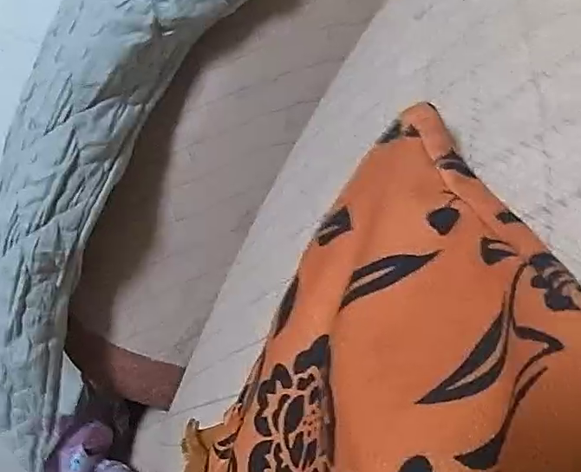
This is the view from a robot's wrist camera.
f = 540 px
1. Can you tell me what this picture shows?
A piece of orange cloth with a black floral print lies on a cream quilted surface, with a pale grey-green quilted cover along the left side.
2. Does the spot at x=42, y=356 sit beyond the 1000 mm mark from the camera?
no
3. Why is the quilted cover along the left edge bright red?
It isn't red; it's pale grey-green.
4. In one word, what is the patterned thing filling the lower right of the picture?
Cloth
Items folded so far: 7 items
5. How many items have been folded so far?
So far, 7 items have been folded.
